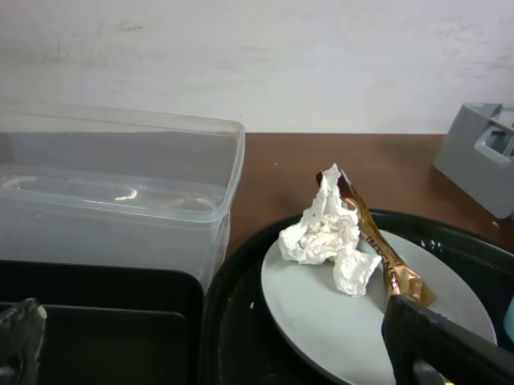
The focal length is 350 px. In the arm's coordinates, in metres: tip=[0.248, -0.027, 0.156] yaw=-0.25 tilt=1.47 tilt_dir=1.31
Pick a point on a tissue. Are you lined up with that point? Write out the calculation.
Tissue: at (329, 231)
Spot straight below the gripper: below the picture
Error right in the picture ~ 0.112 m
Error up in the picture ~ 0.193 m
Picture right, in the arm's axes = (cos(yaw), sin(yaw)) = (cos(-0.25), sin(-0.25)) = (0.969, -0.247)
Picture up, in the arm's axes = (-sin(yaw), cos(yaw)) = (0.247, 0.969)
Move = error right * picture right + error up * picture up = 0.112 * (0.969, -0.247) + 0.193 * (0.247, 0.969) = (0.156, 0.159) m
Goal = tip + move = (0.248, -0.027) + (0.156, 0.159) = (0.404, 0.132) m
Distance to move = sqrt(0.156**2 + 0.159**2) = 0.223 m
Lined up (within 0.02 m)? 0.223 >= 0.02, so no
